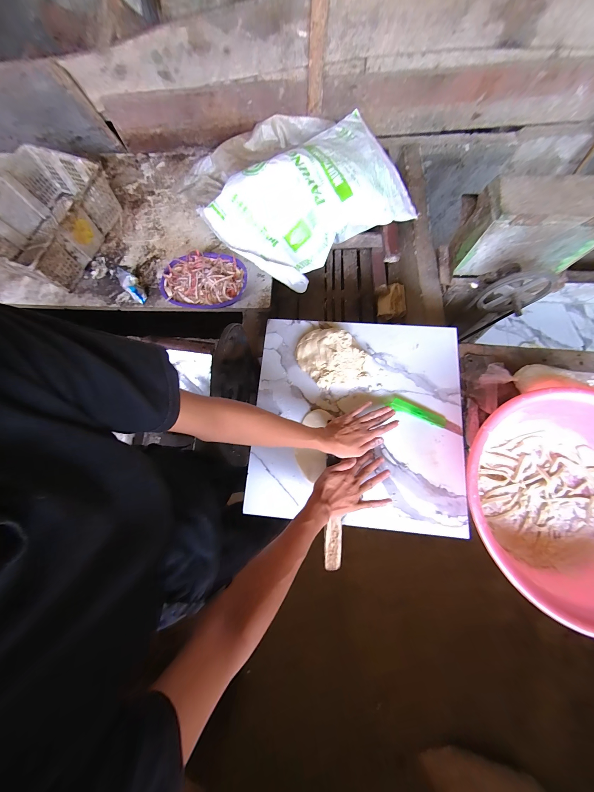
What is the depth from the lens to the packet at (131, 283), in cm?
93.7
